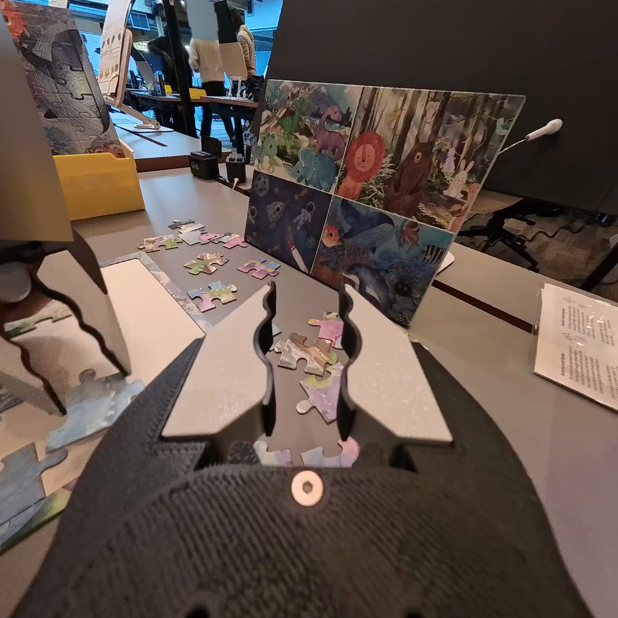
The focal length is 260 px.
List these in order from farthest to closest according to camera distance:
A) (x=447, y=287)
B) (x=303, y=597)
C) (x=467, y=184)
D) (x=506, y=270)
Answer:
1. (x=506, y=270)
2. (x=447, y=287)
3. (x=467, y=184)
4. (x=303, y=597)

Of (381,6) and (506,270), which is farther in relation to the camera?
(506,270)

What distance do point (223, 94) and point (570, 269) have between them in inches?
134.95

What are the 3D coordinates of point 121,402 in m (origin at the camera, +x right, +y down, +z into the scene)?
(-0.134, 0.067, 0.185)

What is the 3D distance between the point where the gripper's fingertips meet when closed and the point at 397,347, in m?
0.07

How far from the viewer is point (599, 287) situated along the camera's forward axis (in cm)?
173.0

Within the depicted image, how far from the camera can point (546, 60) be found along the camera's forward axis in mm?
217

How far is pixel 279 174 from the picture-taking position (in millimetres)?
368

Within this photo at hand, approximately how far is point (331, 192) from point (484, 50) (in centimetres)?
18.4

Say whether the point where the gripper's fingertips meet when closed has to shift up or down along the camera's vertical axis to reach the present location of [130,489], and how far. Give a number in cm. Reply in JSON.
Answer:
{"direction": "down", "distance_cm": 5.1}

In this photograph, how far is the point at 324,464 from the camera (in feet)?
0.61

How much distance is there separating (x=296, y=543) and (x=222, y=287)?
12.72 inches

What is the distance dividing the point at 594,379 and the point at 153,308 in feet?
1.55

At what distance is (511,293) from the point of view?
0.37 metres

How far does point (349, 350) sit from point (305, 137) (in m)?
0.33

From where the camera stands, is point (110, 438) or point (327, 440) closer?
point (110, 438)

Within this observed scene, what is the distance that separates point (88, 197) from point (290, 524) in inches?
23.63

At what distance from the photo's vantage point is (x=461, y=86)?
0.828ft

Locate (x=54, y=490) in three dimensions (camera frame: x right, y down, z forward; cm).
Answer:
(-16.2, 11.6, 16.5)

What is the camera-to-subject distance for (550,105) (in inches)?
8.67

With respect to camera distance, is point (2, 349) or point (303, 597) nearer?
point (303, 597)

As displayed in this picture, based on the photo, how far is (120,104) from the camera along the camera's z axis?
940mm

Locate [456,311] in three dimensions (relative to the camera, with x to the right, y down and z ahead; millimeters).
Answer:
(189, 4, 333)

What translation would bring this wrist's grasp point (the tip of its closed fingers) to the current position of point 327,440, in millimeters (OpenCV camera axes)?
(14, 116, 48)

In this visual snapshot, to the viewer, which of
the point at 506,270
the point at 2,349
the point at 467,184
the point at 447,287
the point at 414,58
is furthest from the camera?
the point at 506,270

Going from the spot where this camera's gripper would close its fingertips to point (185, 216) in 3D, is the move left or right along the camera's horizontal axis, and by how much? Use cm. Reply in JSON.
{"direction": "left", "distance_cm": 24.3}

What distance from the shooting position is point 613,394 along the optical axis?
24.6 cm
